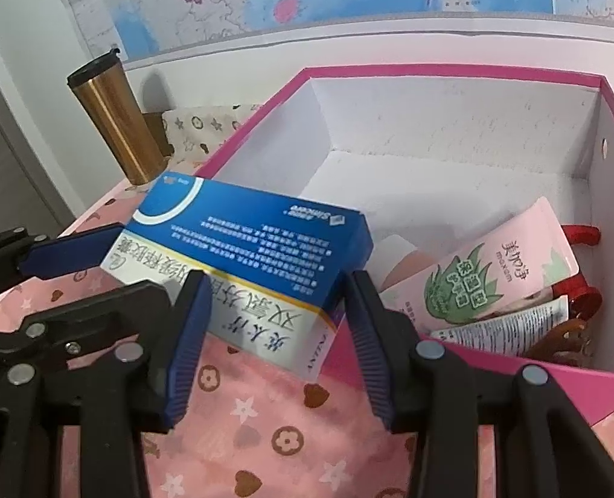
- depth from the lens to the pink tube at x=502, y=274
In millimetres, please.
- Approx. 190 millimeters
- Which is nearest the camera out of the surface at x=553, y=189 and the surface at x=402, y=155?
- The surface at x=553, y=189
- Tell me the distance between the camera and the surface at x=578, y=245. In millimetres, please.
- Approx. 234 millimeters
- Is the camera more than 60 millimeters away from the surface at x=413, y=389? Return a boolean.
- True
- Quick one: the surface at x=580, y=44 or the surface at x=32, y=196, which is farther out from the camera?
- The surface at x=32, y=196
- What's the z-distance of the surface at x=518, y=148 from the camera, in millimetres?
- Approx. 292 millimeters
